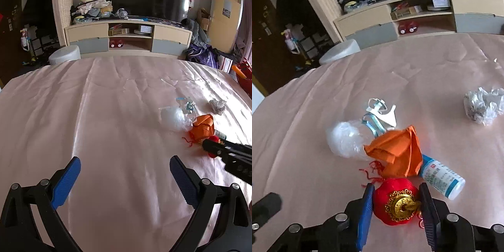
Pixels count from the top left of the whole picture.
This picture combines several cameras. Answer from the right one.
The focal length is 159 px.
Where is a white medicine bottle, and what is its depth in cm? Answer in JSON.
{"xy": [443, 178], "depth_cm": 11.2}
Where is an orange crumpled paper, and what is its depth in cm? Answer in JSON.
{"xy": [398, 149], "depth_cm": 11.8}
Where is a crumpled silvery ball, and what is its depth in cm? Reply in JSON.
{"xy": [485, 104], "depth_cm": 12.5}
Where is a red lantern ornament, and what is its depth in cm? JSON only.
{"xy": [395, 201], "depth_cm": 10.1}
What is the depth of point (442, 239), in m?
0.063
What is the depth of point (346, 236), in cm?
6.5
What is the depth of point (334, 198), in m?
0.149
